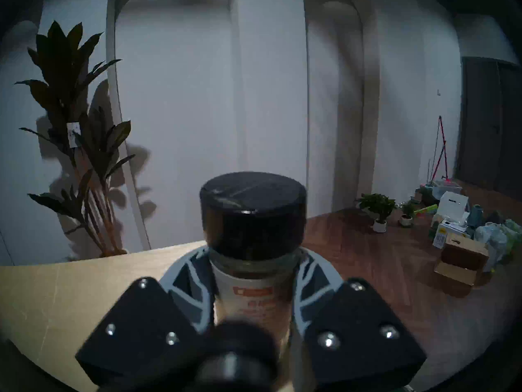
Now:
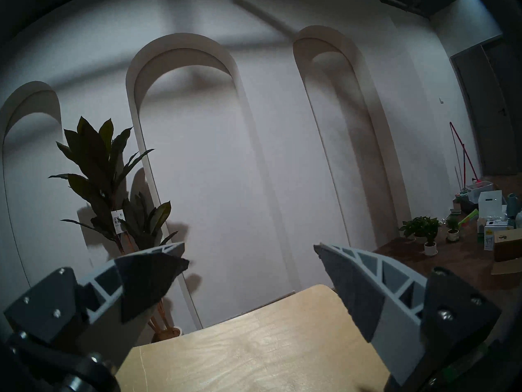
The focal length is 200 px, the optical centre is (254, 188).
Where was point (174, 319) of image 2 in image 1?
[123, 241]
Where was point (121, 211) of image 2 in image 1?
[77, 124]
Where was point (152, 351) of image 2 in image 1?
[70, 270]
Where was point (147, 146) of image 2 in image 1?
[116, 56]
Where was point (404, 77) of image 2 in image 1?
[410, 56]
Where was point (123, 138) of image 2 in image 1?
[91, 45]
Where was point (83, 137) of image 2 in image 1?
[53, 42]
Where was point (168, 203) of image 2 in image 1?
[128, 123]
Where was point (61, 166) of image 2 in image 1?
[27, 71]
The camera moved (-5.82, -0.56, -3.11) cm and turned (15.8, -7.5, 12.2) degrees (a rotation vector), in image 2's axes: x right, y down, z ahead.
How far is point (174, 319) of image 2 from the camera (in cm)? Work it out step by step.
Match in image 1: (123, 241)
Lens distortion: too large to triangulate
Depth: about 122.4 cm
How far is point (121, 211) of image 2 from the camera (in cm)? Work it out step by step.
Match in image 1: (77, 124)
Lens distortion: too large to triangulate
Depth: about 106.0 cm
